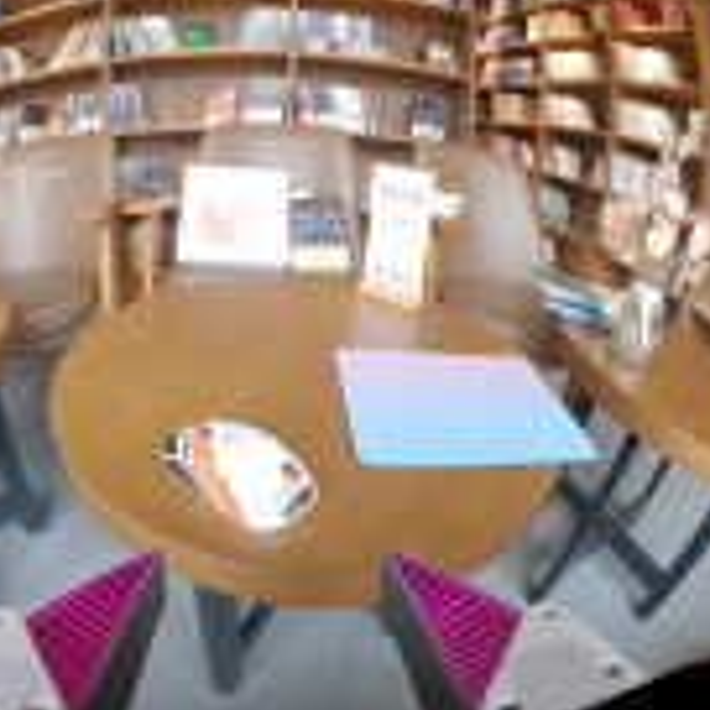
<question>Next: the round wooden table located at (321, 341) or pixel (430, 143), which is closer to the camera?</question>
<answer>The round wooden table located at (321, 341) is nearer the lens.</answer>
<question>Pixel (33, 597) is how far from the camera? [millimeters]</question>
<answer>Roughly 586 mm.</answer>
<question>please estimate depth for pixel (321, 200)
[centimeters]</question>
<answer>Approximately 119.1 cm.</answer>
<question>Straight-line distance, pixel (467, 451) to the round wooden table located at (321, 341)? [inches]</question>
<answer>They're about 9.5 in apart.</answer>
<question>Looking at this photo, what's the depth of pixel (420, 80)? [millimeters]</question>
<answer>Somewhere near 2080 mm.</answer>
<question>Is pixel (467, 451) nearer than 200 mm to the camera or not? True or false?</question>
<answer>False.</answer>
